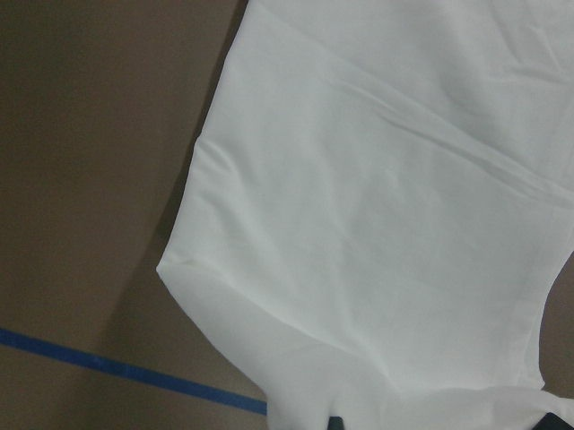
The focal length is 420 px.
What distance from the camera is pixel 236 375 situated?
31.4 centimetres

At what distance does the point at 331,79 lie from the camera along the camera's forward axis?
310 millimetres

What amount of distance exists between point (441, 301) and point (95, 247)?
0.273 metres

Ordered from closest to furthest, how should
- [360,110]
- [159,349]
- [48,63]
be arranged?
[48,63] → [159,349] → [360,110]

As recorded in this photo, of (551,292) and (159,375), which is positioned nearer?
(159,375)

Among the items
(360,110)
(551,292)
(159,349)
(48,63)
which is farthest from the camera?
(551,292)

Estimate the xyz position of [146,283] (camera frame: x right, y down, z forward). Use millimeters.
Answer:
(-99, 46, 292)

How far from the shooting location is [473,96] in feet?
1.116

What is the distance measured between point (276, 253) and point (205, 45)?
156 mm

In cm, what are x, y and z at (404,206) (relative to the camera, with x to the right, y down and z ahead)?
(9.4, -0.9, 33.5)

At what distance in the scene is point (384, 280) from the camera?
33.6 centimetres

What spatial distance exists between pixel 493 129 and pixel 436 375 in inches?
8.40

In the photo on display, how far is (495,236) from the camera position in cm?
35.8

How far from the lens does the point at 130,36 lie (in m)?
0.276

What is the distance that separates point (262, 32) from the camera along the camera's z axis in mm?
296

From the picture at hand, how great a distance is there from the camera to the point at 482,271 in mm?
358

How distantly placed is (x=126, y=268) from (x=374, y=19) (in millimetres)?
257

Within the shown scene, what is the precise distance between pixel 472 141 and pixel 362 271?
0.141m

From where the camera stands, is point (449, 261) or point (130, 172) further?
point (449, 261)

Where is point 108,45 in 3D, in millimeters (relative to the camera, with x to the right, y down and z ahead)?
(-117, -113, 273)

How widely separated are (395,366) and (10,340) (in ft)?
0.927

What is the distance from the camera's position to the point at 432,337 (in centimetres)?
35.1

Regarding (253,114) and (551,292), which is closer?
(253,114)
